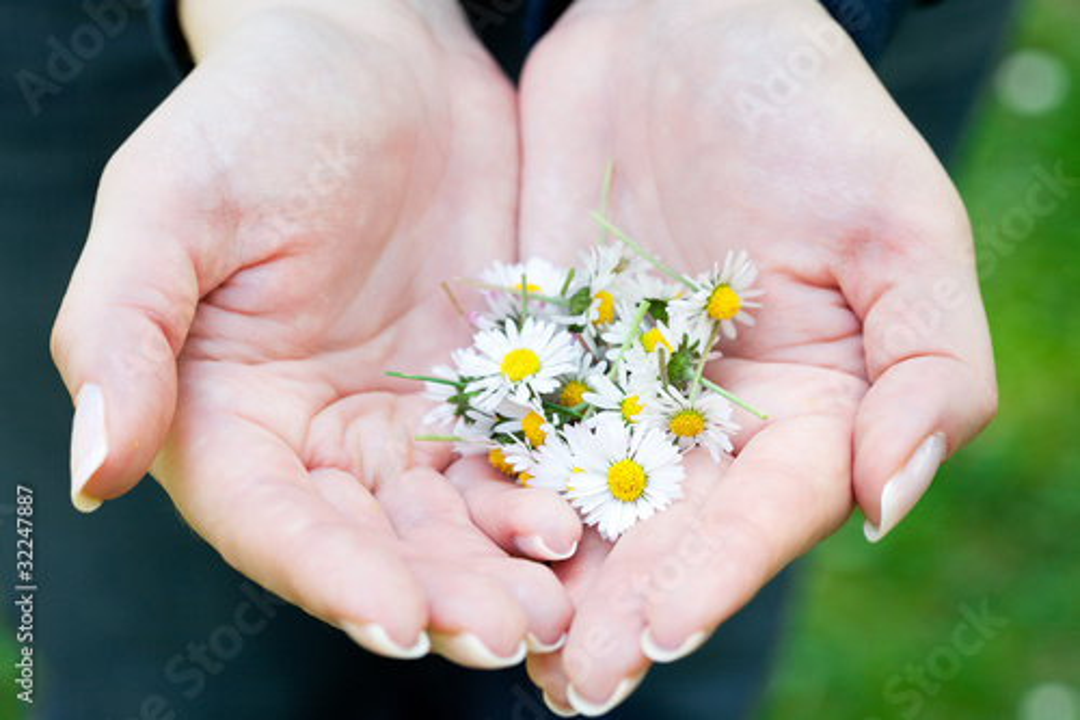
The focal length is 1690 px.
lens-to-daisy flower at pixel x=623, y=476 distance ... 296 mm
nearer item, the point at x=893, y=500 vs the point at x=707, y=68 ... The point at x=893, y=500
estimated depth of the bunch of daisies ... 314 mm
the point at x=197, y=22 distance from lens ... 347 mm
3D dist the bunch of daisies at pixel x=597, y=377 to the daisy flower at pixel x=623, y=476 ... 26 mm
